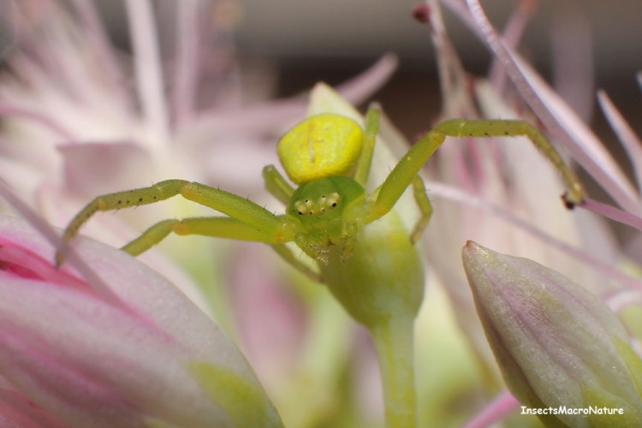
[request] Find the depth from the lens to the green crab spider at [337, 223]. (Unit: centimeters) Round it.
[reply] approximately 3 cm
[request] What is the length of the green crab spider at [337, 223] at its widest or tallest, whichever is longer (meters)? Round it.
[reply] approximately 0.01 m
